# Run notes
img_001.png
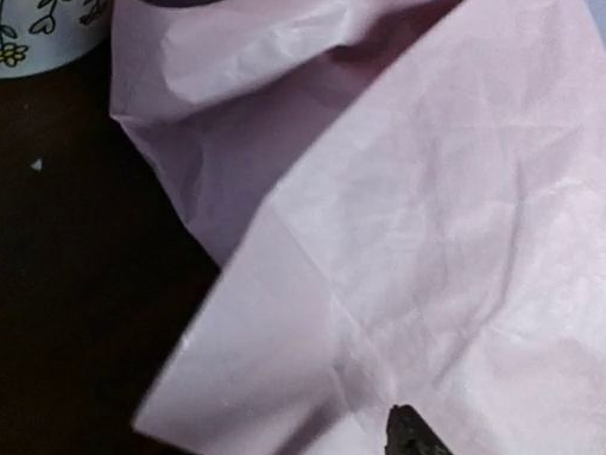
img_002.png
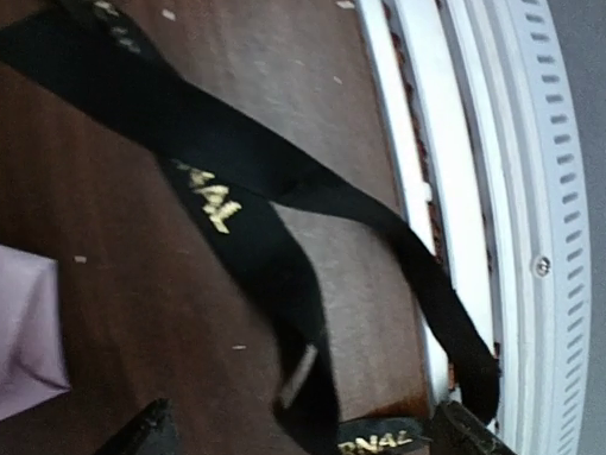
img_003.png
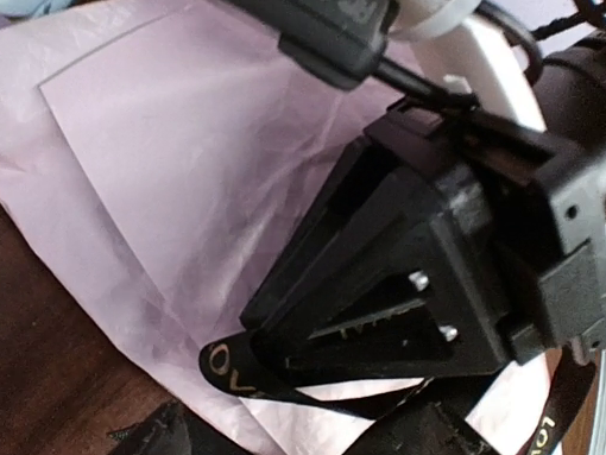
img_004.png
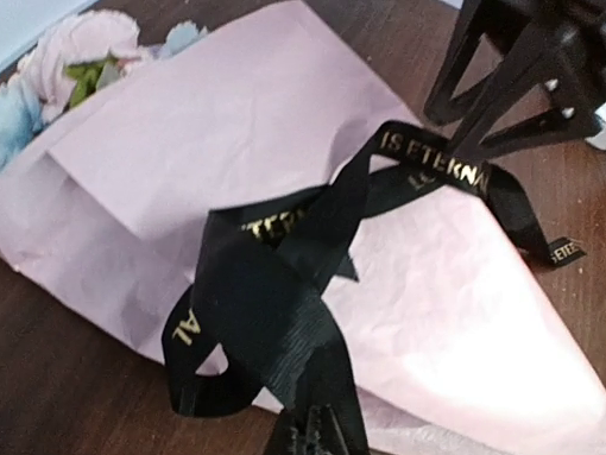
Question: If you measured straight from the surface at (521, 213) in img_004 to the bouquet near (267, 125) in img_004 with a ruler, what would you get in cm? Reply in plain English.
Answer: Approximately 18.2 cm.

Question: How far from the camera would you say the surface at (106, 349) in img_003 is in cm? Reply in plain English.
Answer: It's about 14.3 cm away.

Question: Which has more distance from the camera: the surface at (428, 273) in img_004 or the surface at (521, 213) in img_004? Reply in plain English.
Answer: The surface at (521, 213) in img_004 is the farther one.

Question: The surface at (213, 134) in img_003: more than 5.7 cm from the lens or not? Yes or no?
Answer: Yes.

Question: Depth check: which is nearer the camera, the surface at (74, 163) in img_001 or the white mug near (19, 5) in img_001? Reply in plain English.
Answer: The white mug near (19, 5) in img_001 is closest.

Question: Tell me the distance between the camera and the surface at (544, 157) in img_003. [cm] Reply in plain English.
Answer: Estimated at 7.0 cm.

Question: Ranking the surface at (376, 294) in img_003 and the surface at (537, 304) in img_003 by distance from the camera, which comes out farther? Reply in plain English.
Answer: The surface at (376, 294) in img_003 is the farther one.

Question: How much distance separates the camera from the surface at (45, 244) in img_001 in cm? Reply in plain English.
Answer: 9.9 cm or so.

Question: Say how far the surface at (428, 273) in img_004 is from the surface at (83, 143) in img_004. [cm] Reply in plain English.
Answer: It comes to 18.8 cm.

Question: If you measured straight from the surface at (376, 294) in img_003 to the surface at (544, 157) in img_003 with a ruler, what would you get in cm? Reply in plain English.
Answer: Roughly 6.0 cm.

